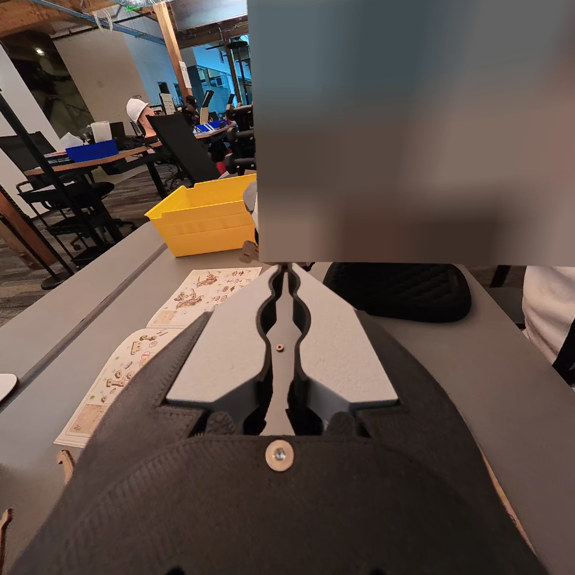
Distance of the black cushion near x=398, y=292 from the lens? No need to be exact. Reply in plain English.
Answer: The camera is 0.3 m from the black cushion near x=398, y=292.
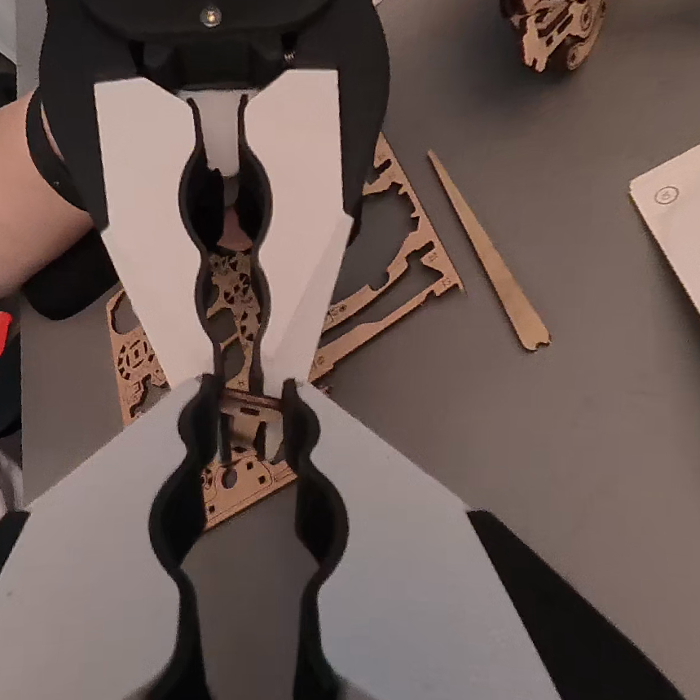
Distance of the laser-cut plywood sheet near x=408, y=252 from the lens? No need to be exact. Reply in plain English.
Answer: The camera is 0.3 m from the laser-cut plywood sheet near x=408, y=252.
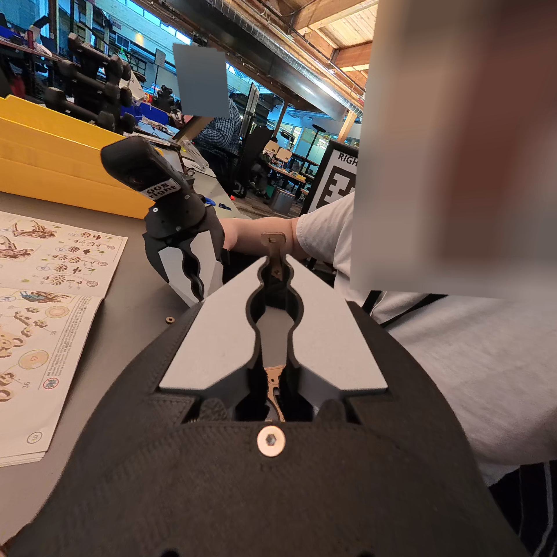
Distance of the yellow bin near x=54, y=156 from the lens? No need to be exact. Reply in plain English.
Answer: The camera is 0.3 m from the yellow bin near x=54, y=156.
